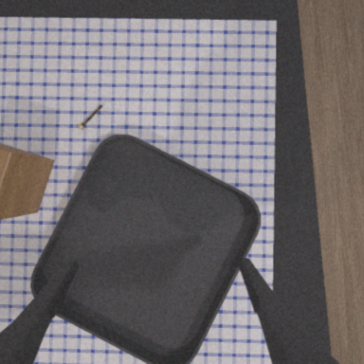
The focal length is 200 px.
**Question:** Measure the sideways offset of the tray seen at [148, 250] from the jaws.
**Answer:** Left: 0.012 meters

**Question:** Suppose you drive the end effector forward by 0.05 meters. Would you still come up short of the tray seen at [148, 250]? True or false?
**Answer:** False

